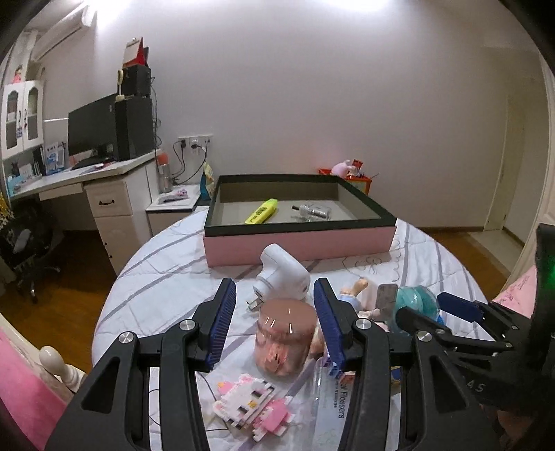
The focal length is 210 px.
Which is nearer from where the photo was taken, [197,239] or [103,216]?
[197,239]

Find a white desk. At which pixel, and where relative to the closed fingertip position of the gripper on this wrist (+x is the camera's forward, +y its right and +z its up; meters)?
(104, 180), offset (0.676, -0.840, 0.273)

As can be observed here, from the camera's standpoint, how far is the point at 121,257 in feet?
3.390

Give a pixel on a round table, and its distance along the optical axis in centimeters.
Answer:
[167,264], 26.2 centimeters

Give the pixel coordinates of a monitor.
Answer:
(92, 127)

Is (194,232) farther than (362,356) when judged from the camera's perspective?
Yes

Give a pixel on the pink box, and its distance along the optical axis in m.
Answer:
[298, 245], 0.277 m

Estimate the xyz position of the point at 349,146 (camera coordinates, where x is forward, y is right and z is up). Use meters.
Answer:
(1.383, 0.549, 0.590)

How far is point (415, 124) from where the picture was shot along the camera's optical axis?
51.60 inches

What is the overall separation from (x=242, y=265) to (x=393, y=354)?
228 millimetres

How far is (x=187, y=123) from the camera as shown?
1.206m

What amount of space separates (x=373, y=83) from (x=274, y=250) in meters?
1.602

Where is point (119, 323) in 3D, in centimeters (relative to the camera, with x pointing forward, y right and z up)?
(16.6, -16.2, -10.1)

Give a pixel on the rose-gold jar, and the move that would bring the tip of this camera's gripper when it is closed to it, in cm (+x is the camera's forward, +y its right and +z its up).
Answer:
(284, 338), offset (1.0, 0.9, -4.5)

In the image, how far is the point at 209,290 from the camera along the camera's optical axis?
0.752ft

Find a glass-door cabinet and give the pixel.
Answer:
(23, 115)

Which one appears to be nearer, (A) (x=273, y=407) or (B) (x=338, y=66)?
(A) (x=273, y=407)

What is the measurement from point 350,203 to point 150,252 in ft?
1.267

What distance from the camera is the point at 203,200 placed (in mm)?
1253

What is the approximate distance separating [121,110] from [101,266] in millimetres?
1110

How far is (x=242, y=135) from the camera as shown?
4.241ft

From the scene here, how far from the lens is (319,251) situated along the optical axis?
287 mm

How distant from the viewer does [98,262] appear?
1237mm
